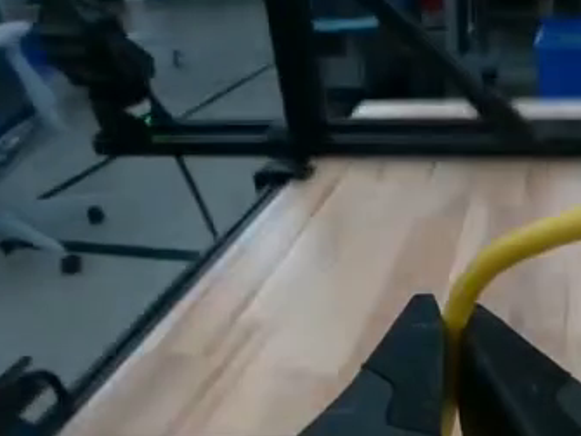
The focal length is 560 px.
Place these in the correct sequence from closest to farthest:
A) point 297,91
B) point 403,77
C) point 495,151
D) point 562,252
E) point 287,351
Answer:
point 287,351 < point 562,252 < point 495,151 < point 297,91 < point 403,77

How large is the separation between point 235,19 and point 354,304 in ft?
18.773

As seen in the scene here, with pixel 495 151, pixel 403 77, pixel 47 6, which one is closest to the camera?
pixel 495 151

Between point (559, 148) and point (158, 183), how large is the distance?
2425 millimetres

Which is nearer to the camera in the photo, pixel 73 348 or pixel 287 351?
pixel 287 351

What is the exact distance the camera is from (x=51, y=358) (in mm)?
1746

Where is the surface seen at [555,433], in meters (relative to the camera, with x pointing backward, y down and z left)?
(-0.055, 0.023, -0.028)

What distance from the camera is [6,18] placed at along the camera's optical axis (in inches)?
86.69

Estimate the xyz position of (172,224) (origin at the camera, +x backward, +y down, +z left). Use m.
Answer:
(-2.358, 0.029, 0.451)

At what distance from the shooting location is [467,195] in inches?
18.78

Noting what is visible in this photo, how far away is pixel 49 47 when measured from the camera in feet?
2.257

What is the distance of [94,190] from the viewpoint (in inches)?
110.90

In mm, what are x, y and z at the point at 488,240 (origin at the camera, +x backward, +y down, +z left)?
(-409, 17, -150)

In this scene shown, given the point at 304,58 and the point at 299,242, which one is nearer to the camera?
the point at 299,242

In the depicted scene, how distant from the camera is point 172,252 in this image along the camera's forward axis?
215.0cm

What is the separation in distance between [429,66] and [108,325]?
1548mm

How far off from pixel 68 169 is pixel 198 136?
2.618 m

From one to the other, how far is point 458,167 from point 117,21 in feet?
1.421

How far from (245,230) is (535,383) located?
434 millimetres

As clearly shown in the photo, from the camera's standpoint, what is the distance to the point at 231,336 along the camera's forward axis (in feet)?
1.214

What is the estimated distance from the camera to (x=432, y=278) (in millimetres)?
381

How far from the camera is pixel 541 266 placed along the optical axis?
1.204 ft

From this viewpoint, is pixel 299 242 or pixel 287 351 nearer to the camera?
pixel 287 351
